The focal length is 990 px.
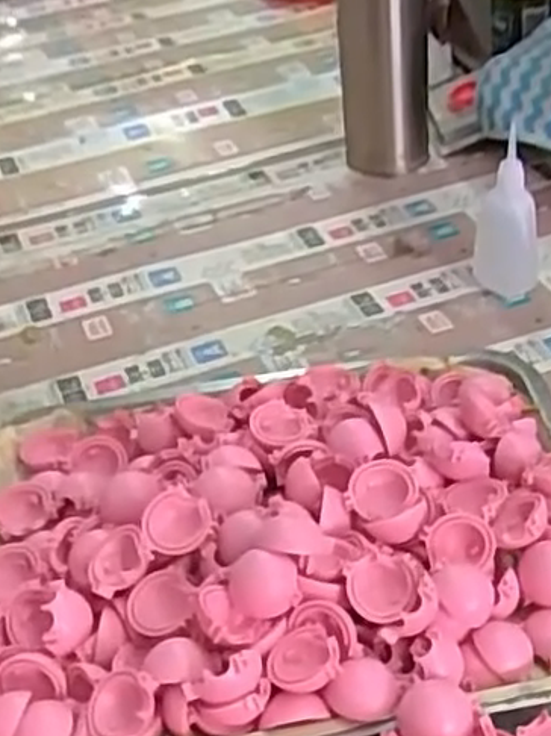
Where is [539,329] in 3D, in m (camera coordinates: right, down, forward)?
(0.162, -0.023, 0.608)

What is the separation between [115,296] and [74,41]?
504mm

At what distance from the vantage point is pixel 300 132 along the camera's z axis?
86.6 centimetres

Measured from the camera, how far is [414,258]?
2.250 feet

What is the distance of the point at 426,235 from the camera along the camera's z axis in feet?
2.34

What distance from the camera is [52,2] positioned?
1216 mm

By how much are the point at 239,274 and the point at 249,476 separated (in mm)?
266

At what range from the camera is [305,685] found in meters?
0.37

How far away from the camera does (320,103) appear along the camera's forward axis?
905 mm

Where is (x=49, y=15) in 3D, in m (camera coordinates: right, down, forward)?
(-0.237, -0.366, 1.183)

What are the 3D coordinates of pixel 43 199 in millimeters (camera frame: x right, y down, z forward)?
(-174, -122, 813)

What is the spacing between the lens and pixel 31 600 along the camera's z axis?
1.427 ft

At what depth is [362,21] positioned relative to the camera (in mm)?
753

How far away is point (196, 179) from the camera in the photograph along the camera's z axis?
813mm

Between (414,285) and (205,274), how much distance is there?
14.4 cm
